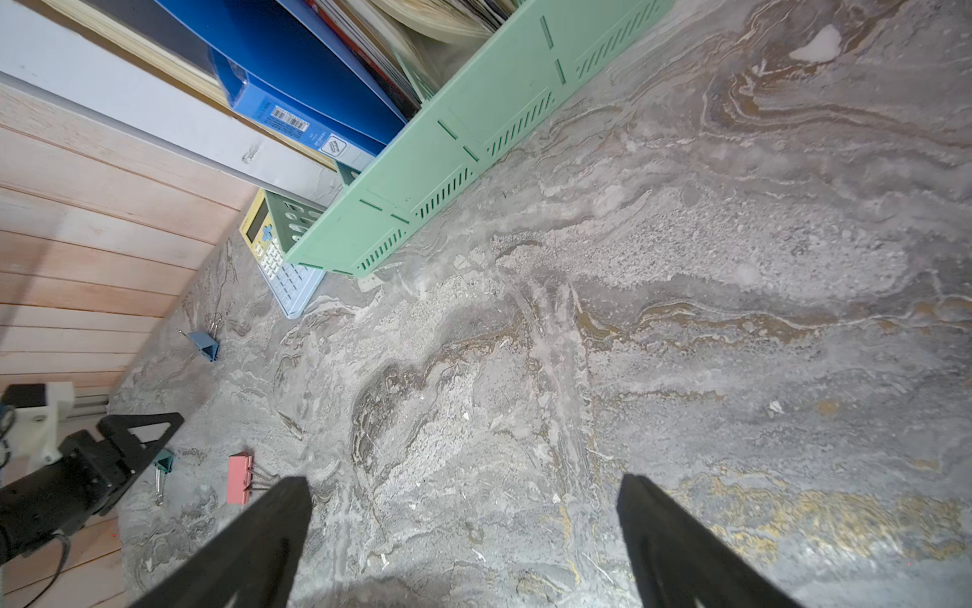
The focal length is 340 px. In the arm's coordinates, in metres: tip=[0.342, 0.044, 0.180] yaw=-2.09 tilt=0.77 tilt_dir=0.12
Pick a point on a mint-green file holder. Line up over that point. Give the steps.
Mint-green file holder: pixel (562, 39)
Going straight down, the gripper lands at: (588, 406)
Error right in the picture: about 0.005 m (measured parallel to the ground, though from here the point appears left of the landing spot)
Error up in the picture: about 0.217 m
Picture right, in the arm's axes = (cos(yaw), sin(yaw)) = (cos(-2.09), sin(-2.09)) = (-0.496, -0.868)
Picture up, in the arm's axes = (-sin(yaw), cos(yaw)) = (0.868, -0.496)
Move = error right * picture right + error up * picture up = 0.005 * (-0.496, -0.868) + 0.217 * (0.868, -0.496) = (0.186, -0.112) m
New position = tip + move = (0.342, 0.044) + (0.186, -0.112) = (0.528, -0.068) m
Distance to move = sqrt(0.186^2 + (-0.112)^2) = 0.217 m
Lined up before the move (within 0.02 m)? 0.217 >= 0.02, so no
